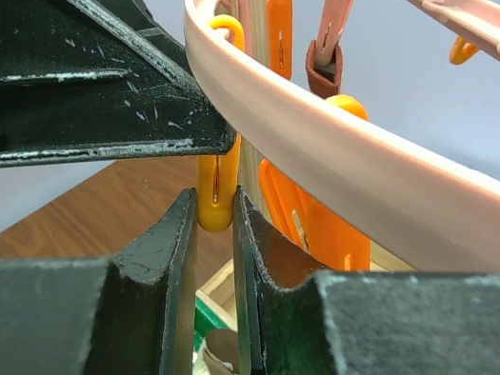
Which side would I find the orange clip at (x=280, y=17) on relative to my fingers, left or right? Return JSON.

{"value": "right"}

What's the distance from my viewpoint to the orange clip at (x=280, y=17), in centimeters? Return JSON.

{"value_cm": 20.2}

